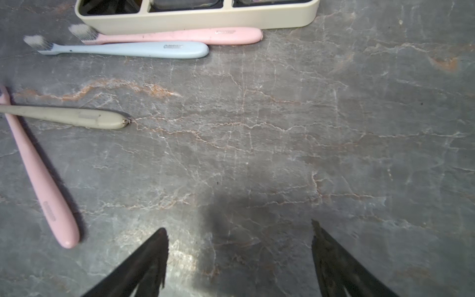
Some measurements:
- gripper-frame offset to the blue toothbrush at (128, 49)? Answer in meters. Leave out the unit. Count right and down and forward as positive.
= (-0.107, -0.092, 0.117)
- gripper-frame offset to the beige toothbrush at (76, 117)? Answer in meters. Leave out the unit. Use signs: + is right and down and forward.
= (-0.146, -0.041, 0.078)
- gripper-frame offset to the pink toothbrush at (179, 35)? Answer in meters. Leave out the unit. Count right and down and forward as positive.
= (-0.056, -0.103, 0.118)
